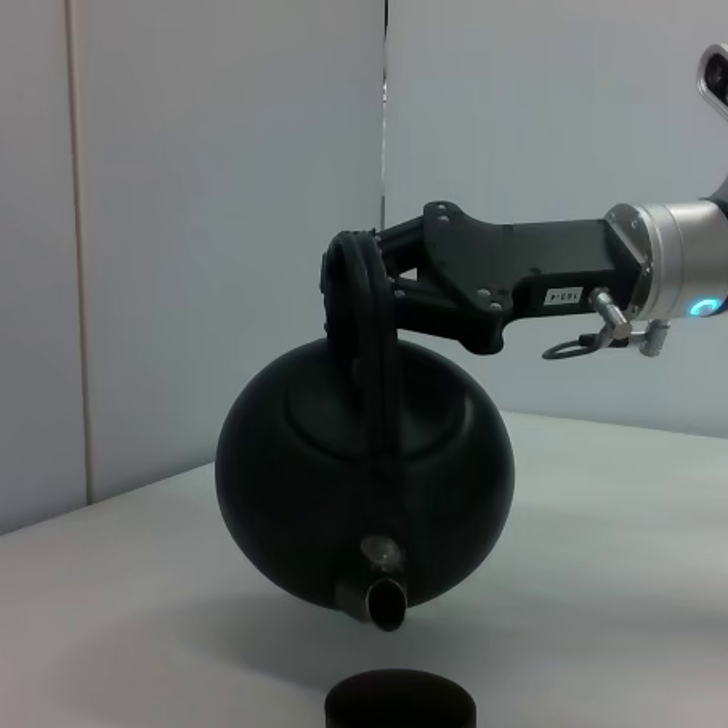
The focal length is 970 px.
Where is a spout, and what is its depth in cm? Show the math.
Pixel: (379, 597)
Edge pixels: (372, 579), (372, 622)
Size in pixels = 622 - 579 = 43 px
Actual size ~ 1.5 cm
Depth = focal length * actual size / size in pixels = 970 * 1.5 / 43 = 33.8 cm
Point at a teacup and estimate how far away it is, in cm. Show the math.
Pixel: (400, 717)
Edge pixels: (326, 719), (475, 719)
Size in pixels = 475 - 326 = 149 px
Actual size ~ 4.9 cm
Depth = focal length * actual size / size in pixels = 970 * 4.9 / 149 = 31.9 cm
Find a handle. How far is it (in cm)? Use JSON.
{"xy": [363, 313], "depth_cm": 36.2}
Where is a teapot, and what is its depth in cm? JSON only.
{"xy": [363, 472], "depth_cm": 36.1}
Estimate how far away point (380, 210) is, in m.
0.955
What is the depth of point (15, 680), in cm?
41.3
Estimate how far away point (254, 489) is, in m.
0.374
